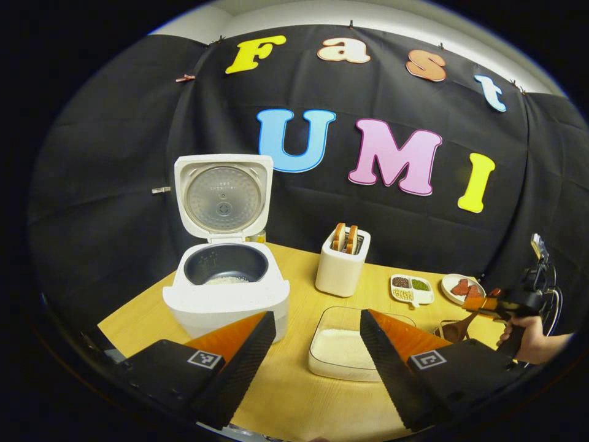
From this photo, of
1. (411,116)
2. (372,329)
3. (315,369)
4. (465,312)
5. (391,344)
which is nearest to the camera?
(391,344)

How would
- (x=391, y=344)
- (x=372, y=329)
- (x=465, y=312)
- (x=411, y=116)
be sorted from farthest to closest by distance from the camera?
(x=411, y=116) > (x=465, y=312) > (x=372, y=329) > (x=391, y=344)

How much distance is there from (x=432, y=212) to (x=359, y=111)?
0.526m

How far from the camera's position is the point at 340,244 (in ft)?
1.745

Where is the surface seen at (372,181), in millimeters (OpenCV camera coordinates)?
(284, -169, 673)

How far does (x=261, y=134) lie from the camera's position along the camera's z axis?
0.741 metres

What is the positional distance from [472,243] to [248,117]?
117.9 cm

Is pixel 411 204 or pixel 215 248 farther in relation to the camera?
pixel 411 204

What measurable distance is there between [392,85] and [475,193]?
59.8 centimetres

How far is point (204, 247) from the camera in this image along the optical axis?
48.2 centimetres

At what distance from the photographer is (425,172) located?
0.596 metres

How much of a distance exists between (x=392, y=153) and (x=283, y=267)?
0.620m

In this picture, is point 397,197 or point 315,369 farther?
point 397,197

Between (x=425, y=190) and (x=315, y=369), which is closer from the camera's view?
(x=315, y=369)

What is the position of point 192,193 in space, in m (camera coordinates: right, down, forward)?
(-0.254, -0.077, 0.438)

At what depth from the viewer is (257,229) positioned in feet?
1.789

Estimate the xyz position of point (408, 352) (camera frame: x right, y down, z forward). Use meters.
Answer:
(0.057, 0.079, 0.067)

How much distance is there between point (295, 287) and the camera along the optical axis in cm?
57.2

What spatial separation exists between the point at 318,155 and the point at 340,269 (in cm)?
48.1

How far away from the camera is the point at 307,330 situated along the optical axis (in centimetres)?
40.4

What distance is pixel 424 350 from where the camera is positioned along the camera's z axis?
0.064 m

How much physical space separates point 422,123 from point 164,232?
1321 mm

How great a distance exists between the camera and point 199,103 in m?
0.738
